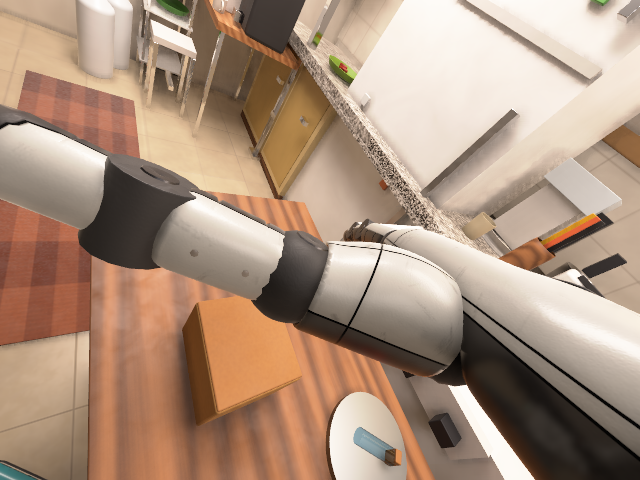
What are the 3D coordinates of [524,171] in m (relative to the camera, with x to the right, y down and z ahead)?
(0.891, -0.299, 1.127)

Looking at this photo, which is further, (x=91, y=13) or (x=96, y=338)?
(x=91, y=13)

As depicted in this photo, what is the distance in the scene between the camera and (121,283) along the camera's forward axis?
406 mm

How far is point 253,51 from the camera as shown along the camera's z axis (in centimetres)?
229.6

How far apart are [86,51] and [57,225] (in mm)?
1299

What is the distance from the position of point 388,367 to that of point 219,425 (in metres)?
0.468

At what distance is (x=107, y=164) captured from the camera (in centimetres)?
6.3

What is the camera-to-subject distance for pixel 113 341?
0.359 meters

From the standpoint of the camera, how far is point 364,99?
1372mm

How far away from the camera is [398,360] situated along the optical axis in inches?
3.35

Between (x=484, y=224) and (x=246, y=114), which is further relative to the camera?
(x=246, y=114)

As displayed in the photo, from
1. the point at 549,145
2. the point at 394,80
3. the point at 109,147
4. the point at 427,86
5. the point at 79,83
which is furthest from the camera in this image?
the point at 79,83

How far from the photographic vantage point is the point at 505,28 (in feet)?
2.995

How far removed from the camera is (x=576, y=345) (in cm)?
6.1

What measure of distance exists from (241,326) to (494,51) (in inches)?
48.74

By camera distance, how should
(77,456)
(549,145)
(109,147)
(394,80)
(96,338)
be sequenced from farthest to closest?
(109,147) > (394,80) > (549,145) > (77,456) > (96,338)

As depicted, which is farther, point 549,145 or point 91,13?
point 91,13

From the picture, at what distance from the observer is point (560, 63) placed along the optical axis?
80.4cm

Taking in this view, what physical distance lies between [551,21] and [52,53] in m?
2.643

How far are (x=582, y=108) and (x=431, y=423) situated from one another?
3.559 ft

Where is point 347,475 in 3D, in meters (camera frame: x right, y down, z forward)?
(0.043, 0.370, 0.406)

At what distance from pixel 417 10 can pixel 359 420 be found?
1.572 metres

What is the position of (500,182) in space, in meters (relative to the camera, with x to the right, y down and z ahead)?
(0.785, -0.250, 1.125)
